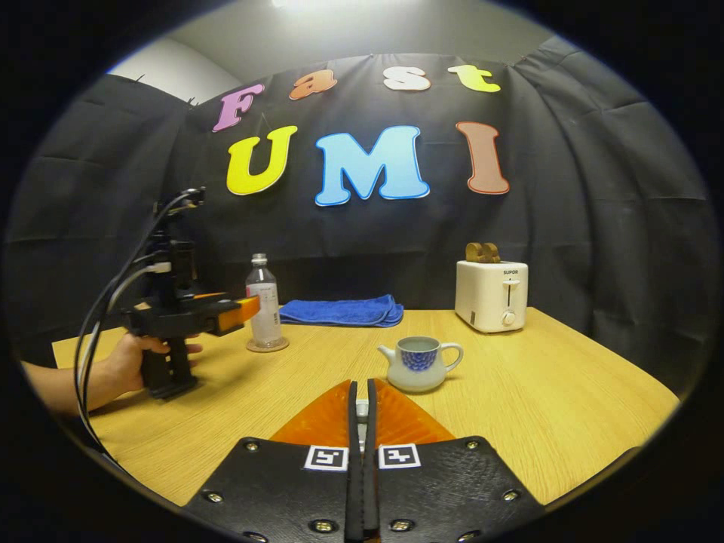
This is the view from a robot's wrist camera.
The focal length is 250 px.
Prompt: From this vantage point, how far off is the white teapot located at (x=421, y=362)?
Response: 25.7 cm

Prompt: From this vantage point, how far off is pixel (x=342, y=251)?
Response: 69.4 cm

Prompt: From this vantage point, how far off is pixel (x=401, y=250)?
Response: 66.5 cm

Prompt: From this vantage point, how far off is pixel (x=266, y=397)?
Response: 24.6 cm

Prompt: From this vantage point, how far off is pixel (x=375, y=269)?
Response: 68.3 cm

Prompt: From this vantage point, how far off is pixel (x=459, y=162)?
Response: 61.7 cm

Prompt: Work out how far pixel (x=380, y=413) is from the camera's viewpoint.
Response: 9.9 cm

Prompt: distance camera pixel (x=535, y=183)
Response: 57.9 cm

